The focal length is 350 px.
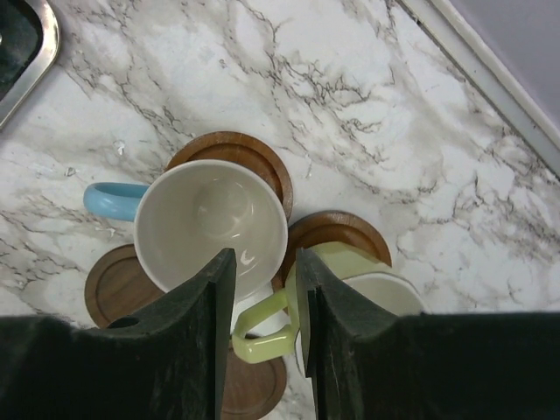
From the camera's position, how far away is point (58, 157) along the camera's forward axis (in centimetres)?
27.6

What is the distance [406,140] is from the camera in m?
0.307

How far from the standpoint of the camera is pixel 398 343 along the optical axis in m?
0.037

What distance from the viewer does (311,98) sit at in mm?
292

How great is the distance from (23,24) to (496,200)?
427mm

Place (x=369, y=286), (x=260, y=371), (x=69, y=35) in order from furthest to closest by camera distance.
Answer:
(x=260, y=371)
(x=69, y=35)
(x=369, y=286)

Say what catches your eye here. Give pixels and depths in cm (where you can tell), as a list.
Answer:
- pale green cup (363, 288)
- light blue cup (210, 223): 29.0 cm

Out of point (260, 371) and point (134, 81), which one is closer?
point (134, 81)

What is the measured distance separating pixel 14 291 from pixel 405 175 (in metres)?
0.354

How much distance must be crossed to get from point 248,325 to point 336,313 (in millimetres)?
165

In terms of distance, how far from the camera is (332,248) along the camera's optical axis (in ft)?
0.818

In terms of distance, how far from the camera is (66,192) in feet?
0.921

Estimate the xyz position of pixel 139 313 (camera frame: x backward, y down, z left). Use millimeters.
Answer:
(-81, 24, 34)

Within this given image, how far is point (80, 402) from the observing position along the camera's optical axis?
38 millimetres

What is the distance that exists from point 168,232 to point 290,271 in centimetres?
10.9

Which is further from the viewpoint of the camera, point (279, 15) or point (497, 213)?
point (497, 213)

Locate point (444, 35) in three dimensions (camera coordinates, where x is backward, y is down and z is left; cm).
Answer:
(-29.8, -15.4, -14.2)

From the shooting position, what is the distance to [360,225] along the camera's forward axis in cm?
30.1
